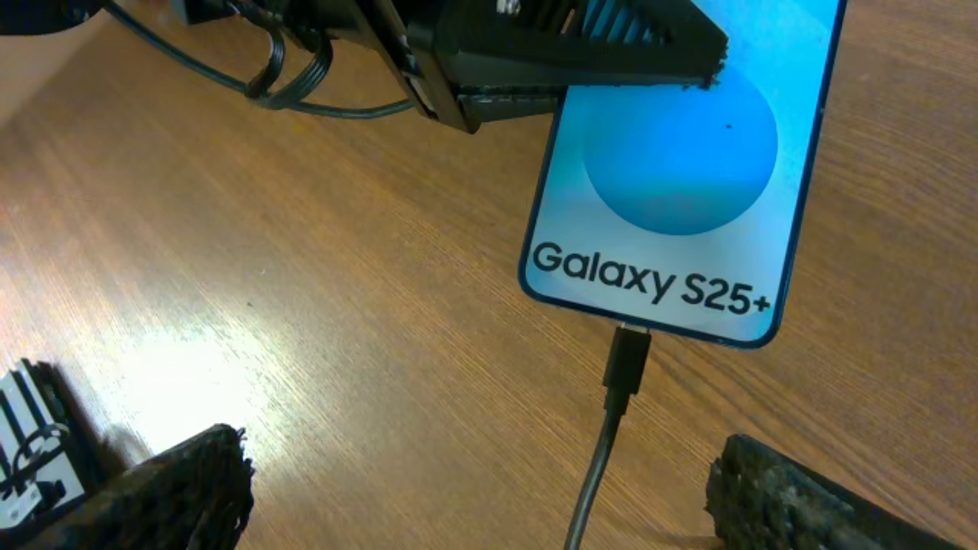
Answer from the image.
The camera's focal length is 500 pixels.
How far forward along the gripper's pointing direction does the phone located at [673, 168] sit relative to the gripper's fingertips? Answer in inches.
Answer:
Still 2.9 inches.
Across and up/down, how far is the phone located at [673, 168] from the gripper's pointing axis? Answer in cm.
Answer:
Move 5.4 centimetres right and 3.9 centimetres up.
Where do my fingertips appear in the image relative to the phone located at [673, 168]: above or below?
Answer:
The fingertips appear below the phone located at [673, 168] in the image.
